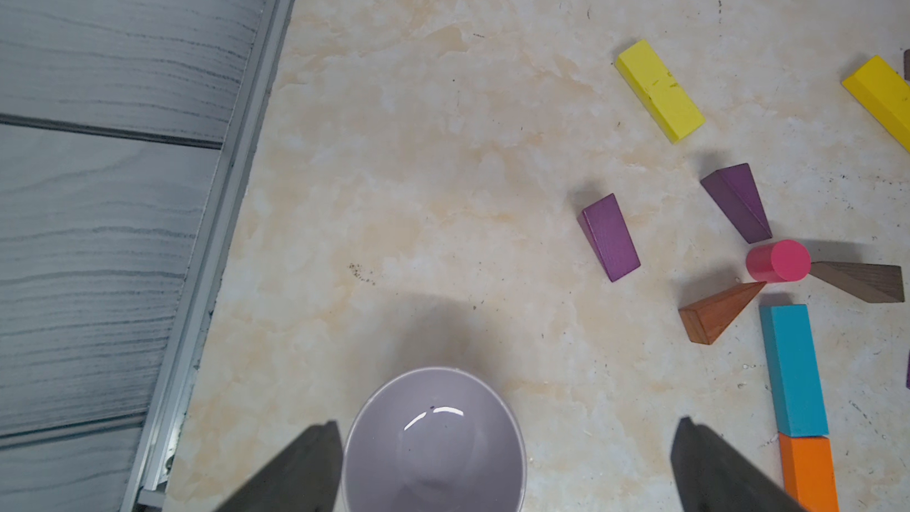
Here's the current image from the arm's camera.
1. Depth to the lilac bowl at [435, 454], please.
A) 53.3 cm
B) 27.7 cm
B
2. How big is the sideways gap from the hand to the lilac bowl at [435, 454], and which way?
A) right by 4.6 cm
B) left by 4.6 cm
B
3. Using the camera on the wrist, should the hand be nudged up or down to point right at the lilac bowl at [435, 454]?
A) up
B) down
B
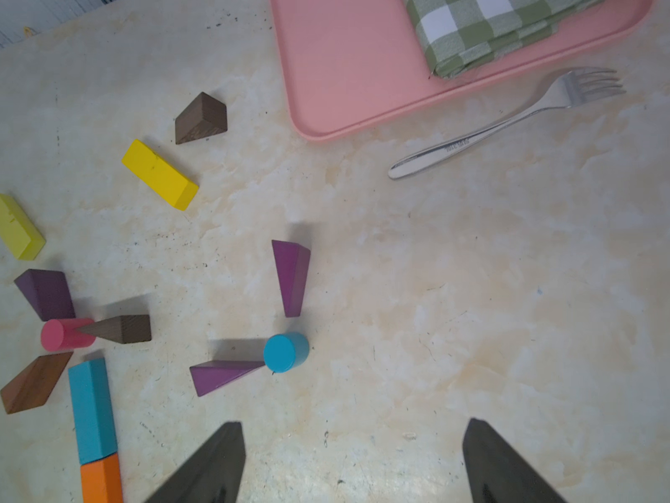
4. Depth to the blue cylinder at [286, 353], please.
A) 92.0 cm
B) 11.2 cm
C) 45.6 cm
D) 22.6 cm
D
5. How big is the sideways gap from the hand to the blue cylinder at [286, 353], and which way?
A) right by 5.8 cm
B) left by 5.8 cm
B
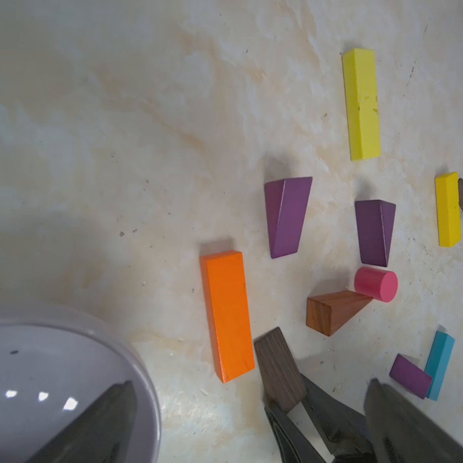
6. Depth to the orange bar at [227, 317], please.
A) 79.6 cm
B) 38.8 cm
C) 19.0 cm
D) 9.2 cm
C
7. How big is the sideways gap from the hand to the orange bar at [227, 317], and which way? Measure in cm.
left by 1.2 cm
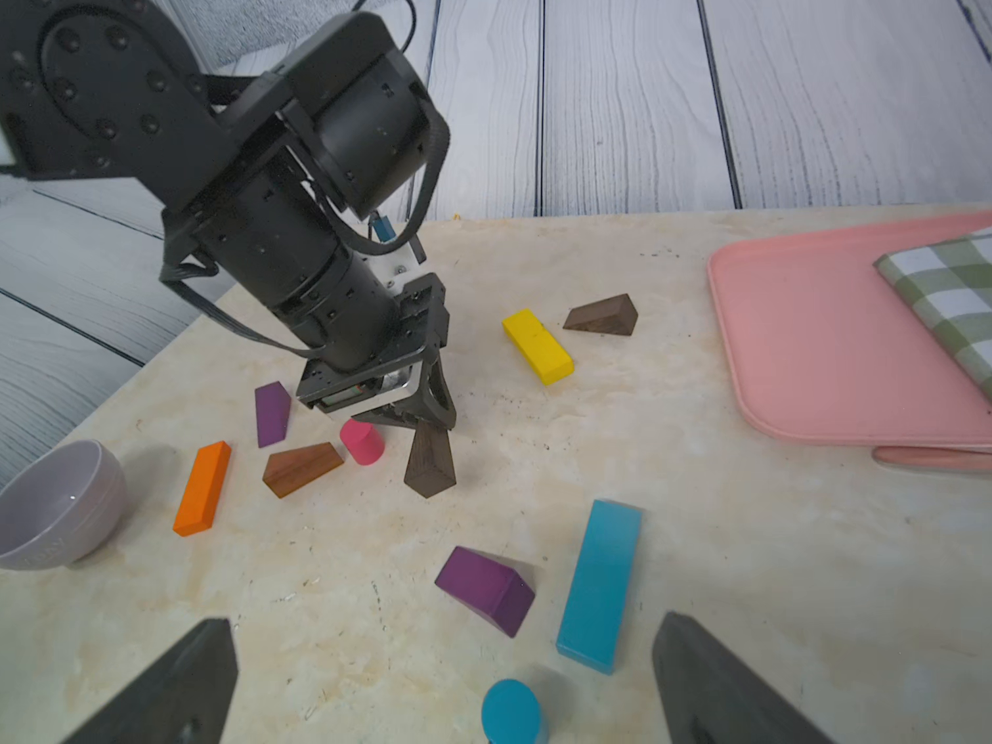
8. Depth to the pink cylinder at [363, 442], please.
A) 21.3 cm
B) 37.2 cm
B
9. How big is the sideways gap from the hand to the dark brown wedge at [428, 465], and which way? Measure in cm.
left by 1.6 cm
